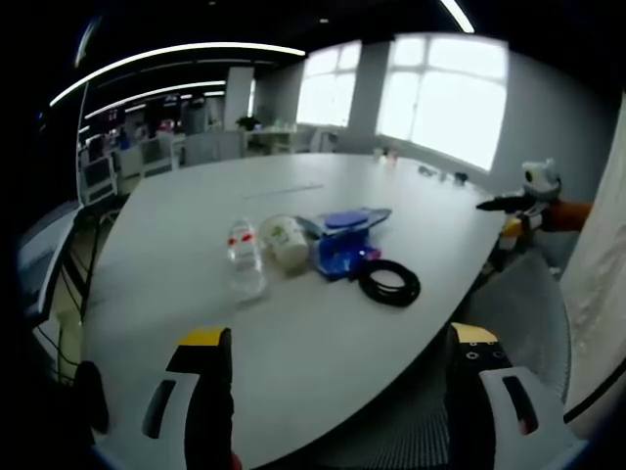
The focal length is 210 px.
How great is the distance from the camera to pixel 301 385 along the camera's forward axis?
184 mm

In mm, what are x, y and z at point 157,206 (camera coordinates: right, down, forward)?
(-540, -109, 468)

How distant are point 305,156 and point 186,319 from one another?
116.0cm

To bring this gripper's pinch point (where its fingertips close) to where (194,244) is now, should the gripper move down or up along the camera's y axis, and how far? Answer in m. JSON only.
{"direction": "up", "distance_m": 0.045}

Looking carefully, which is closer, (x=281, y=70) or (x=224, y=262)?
(x=224, y=262)

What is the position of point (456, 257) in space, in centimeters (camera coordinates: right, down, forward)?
(30.4, 3.8, 44.6)

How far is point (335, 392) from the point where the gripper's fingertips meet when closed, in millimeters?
125

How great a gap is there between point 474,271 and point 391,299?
266mm

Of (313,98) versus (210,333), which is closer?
(210,333)

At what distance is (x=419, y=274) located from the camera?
37.3cm

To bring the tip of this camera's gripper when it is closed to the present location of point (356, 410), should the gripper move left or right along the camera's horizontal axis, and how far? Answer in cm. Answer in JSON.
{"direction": "right", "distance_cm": 2.8}

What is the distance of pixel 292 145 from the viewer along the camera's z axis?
2.833m

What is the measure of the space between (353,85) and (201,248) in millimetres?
3603

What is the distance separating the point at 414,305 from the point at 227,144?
1.442 metres

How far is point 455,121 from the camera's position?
1.867 metres

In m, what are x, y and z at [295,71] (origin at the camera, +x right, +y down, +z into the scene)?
(-0.862, -3.975, 3.633)

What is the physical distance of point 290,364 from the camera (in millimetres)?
203

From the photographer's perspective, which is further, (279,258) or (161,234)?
(161,234)

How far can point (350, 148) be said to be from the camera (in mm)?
3191

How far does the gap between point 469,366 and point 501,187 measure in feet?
8.270

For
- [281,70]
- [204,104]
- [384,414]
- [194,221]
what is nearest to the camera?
[384,414]

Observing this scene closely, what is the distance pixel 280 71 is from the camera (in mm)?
4033

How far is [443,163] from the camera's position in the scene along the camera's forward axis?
2169mm

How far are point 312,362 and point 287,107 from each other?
5372 mm

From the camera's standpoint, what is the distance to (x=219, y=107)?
4.258m

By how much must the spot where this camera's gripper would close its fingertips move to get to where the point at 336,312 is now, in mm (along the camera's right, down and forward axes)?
(9, 49, 155)

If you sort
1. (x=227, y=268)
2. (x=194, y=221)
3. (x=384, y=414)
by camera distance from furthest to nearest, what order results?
1. (x=194, y=221)
2. (x=227, y=268)
3. (x=384, y=414)
